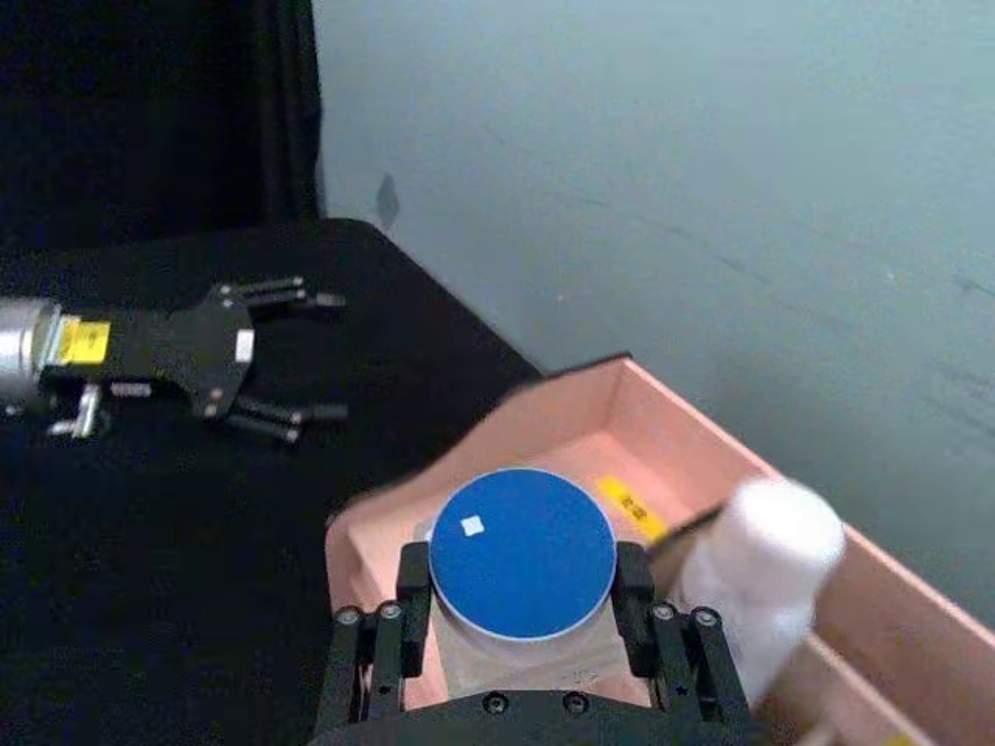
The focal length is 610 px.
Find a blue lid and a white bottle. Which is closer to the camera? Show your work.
Blue lid: pixel (523, 543), depth ~ 15.4 cm
White bottle: pixel (762, 563), depth ~ 18.7 cm
Depths: 15.4 < 18.7
Closer to the camera: blue lid
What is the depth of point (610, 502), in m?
0.338
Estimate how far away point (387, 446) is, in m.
0.479
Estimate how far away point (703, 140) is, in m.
0.380
